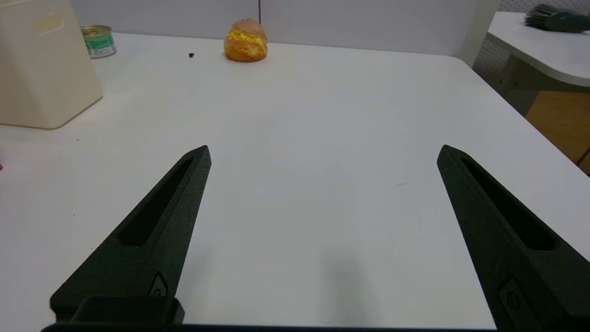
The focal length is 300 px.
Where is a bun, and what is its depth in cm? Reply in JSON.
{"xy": [244, 44], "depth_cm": 49.3}
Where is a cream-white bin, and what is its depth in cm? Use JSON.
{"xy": [50, 88], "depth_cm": 30.9}
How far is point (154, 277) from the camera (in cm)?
7.1
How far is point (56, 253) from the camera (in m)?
0.210
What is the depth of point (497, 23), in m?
0.818
